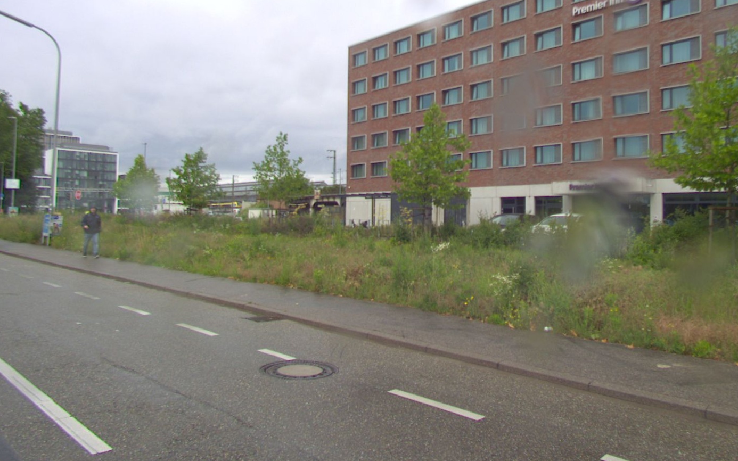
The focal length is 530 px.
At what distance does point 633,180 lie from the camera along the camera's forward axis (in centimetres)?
3344

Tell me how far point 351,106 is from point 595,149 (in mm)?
28812

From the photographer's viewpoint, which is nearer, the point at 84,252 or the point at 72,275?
the point at 72,275

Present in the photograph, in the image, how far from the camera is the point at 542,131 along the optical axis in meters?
41.0

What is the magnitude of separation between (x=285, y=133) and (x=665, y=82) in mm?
25625

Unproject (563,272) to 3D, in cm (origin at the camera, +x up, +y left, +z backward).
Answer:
(-70, -336, -903)

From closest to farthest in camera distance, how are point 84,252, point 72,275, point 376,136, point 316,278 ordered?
point 316,278
point 72,275
point 84,252
point 376,136

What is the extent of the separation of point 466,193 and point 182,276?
10992 mm

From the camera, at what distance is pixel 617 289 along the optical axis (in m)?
8.37

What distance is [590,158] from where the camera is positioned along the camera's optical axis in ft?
125

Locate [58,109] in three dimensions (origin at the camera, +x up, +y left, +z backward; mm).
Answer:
(4958, 13027, -23033)

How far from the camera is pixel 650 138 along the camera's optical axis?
1373 inches

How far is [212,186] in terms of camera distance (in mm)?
33931

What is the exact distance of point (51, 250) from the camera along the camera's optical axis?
66.4 ft

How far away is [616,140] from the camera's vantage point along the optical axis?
36.7 meters

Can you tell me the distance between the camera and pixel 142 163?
42460 mm

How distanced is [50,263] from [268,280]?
8.63m

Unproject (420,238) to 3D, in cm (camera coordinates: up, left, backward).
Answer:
(-26, -176, -1803)

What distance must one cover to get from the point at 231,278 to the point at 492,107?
36407mm

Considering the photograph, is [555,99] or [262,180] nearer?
[262,180]

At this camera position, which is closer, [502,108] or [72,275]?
[72,275]

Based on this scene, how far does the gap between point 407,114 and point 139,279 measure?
42150 mm

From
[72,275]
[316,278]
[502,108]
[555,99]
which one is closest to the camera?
[316,278]
